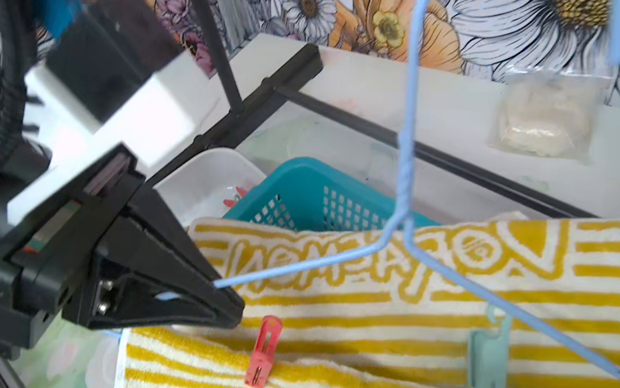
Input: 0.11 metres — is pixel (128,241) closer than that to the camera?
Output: No.
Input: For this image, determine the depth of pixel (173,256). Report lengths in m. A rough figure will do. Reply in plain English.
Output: The camera is separated from pixel (173,256) by 0.17 metres.
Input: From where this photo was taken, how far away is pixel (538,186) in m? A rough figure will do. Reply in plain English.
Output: The depth at pixel (538,186) is 0.47 metres.
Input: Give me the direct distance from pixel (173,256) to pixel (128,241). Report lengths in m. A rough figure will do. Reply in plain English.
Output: Measured point to point, pixel (173,256) and pixel (128,241) are 0.02 metres apart.
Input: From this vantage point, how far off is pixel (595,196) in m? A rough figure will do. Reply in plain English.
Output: Pixel (595,196) is at a depth of 0.45 metres.
